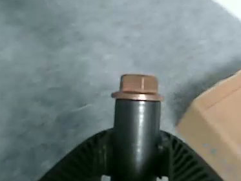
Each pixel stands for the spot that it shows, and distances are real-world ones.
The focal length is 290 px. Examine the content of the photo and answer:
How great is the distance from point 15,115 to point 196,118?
172mm

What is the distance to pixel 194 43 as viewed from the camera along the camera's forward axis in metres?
0.412

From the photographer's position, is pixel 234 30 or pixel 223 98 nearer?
pixel 223 98

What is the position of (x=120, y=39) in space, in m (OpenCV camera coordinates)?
(0.000, -0.068, 0.383)

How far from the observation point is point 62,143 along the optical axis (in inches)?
10.94

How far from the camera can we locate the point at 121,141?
0.384ft

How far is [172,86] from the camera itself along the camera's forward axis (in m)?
0.351

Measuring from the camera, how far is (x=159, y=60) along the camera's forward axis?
1.227ft

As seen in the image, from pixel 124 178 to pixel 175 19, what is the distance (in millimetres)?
363

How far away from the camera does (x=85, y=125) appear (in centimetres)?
29.4

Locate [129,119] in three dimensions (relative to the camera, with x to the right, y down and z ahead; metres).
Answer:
(0.003, 0.011, 0.117)

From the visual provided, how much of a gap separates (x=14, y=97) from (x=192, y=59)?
0.747 ft

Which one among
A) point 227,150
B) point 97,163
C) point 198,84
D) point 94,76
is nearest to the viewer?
point 97,163

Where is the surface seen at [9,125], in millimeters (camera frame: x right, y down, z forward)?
(-100, 31, 279)

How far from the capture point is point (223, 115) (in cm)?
33.8

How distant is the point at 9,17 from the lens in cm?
36.4

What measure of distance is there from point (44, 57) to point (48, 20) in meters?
0.064

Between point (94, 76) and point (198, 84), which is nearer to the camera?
point (94, 76)

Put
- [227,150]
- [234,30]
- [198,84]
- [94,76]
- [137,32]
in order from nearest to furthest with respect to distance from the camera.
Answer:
[227,150], [94,76], [198,84], [137,32], [234,30]

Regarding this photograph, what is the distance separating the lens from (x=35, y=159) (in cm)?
26.4

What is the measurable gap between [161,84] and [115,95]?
235 millimetres

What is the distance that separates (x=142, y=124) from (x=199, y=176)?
0.031 meters
